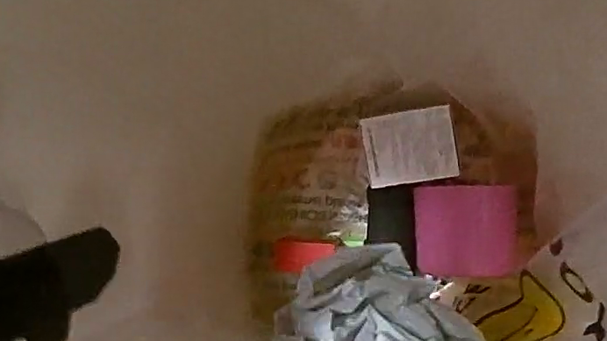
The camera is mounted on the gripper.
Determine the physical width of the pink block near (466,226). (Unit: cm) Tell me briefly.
The real width of the pink block near (466,226) is roughly 6.1 centimetres.

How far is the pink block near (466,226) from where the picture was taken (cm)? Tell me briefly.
In this image, the depth of the pink block near (466,226) is roughly 31.1 centimetres.

